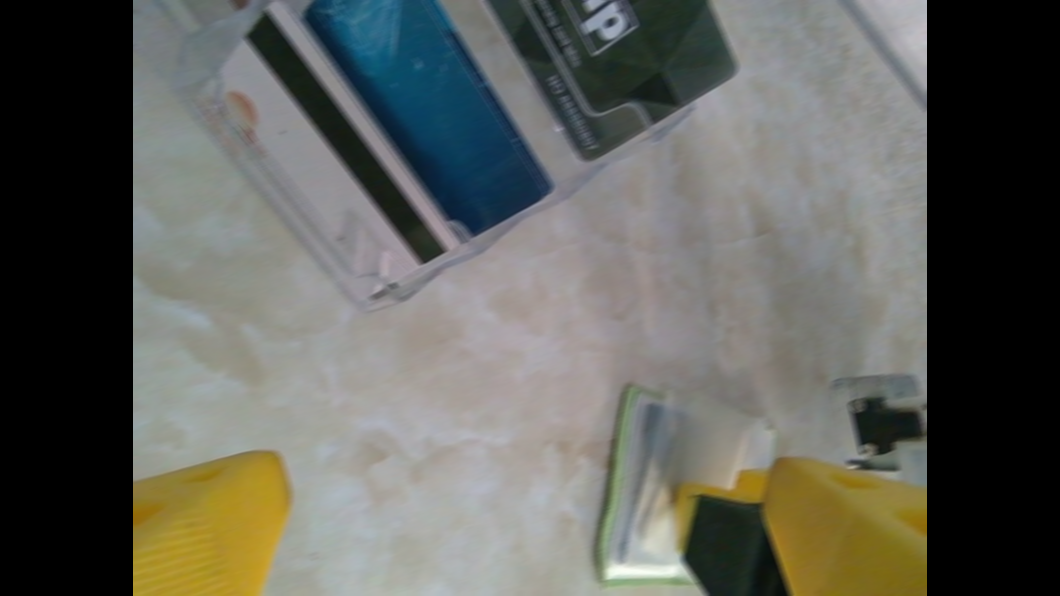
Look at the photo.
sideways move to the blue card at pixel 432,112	0.029 m to the left
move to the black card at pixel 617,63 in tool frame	0.028 m to the right / 0.072 m up / 0.098 m forward
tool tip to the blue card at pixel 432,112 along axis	0.090 m
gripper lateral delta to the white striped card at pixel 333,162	0.063 m to the left
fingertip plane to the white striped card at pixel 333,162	0.092 m
